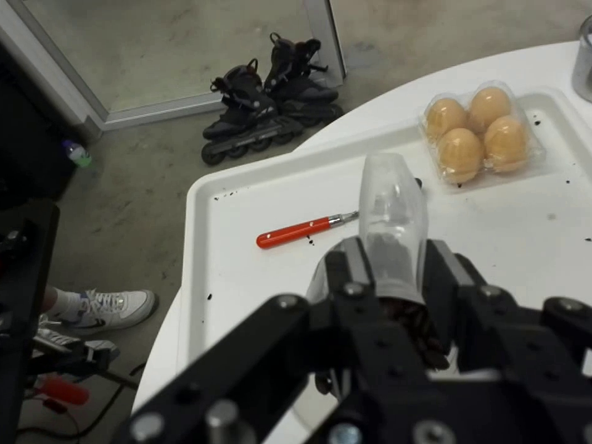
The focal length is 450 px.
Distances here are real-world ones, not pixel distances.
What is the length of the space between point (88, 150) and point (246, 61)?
82.7 cm

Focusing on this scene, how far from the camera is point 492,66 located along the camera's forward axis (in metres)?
0.575

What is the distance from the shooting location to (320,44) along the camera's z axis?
5.661ft

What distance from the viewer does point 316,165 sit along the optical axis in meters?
0.560

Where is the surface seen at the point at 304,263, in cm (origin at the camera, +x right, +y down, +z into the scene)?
(1.0, 4.5, 49.2)

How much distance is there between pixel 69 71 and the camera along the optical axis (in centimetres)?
208.6

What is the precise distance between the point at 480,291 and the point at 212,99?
1944 mm

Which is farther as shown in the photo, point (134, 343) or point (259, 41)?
point (259, 41)

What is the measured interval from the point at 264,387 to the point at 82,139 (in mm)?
2330

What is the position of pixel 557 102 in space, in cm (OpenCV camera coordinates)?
(28.7, -13.2, 48.9)

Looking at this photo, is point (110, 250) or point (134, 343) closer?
point (134, 343)

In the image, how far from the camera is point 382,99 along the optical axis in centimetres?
59.7

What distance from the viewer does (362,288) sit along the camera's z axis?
5.08 inches

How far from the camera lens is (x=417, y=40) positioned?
1895mm

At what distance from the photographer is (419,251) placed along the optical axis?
16.7 cm

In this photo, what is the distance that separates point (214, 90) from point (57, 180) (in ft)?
2.551

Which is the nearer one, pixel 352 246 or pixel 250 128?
pixel 352 246

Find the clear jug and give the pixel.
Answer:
[391, 216]
